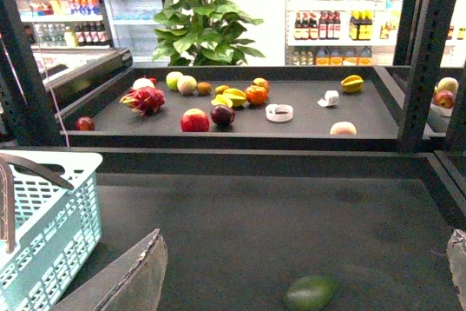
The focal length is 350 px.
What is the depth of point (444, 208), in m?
0.764
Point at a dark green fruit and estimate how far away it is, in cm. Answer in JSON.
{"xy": [309, 294], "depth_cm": 55.2}
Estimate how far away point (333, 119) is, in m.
1.223
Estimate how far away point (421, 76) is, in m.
0.819
